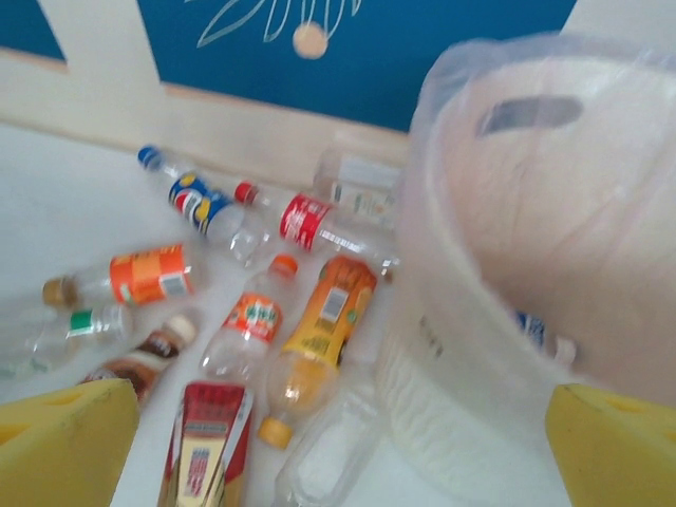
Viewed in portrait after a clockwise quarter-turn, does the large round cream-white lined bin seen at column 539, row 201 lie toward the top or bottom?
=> bottom
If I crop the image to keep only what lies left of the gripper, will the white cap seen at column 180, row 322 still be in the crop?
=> yes
